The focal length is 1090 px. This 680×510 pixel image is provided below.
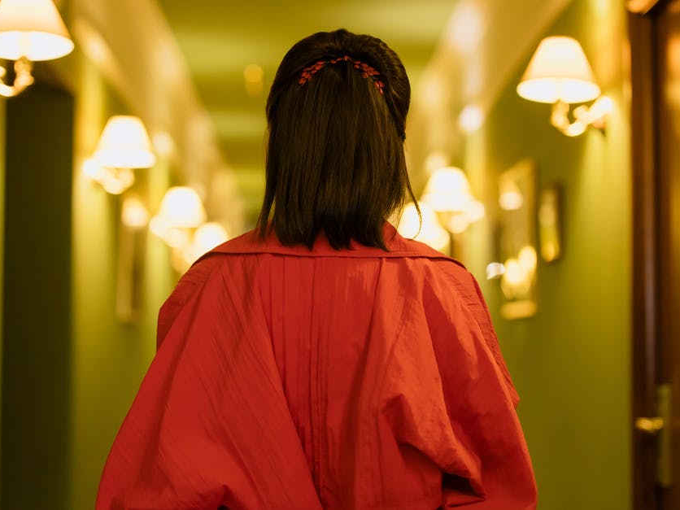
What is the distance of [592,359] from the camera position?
4160 millimetres

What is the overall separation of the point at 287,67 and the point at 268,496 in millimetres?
516

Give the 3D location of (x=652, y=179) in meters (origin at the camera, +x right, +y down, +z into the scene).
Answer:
(1.03, -0.25, 3.58)

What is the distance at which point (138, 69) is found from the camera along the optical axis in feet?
23.7

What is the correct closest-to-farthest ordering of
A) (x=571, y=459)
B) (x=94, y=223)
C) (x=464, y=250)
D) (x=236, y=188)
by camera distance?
(x=571, y=459)
(x=94, y=223)
(x=464, y=250)
(x=236, y=188)

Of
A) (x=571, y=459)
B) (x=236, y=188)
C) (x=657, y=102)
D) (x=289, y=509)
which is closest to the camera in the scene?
(x=289, y=509)

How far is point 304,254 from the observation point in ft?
4.16

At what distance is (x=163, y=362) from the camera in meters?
1.24

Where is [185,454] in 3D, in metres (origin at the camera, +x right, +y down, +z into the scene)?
(-0.17, 0.21, 1.16)

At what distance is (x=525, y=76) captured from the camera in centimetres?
412

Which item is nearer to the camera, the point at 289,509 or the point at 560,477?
the point at 289,509

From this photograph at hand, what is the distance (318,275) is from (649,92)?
264 cm

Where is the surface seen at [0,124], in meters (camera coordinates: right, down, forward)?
(-1.28, -0.49, 4.09)

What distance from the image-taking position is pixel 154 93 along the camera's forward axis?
7.99 metres

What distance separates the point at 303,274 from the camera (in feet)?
4.15

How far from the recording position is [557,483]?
4.86 meters

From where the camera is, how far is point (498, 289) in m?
6.41

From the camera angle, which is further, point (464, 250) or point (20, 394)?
point (464, 250)

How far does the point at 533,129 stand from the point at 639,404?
6.40 ft

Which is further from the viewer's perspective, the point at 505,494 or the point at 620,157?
the point at 620,157

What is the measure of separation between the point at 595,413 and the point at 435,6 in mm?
4073

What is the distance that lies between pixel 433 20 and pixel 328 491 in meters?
6.91

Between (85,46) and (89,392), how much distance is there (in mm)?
1797
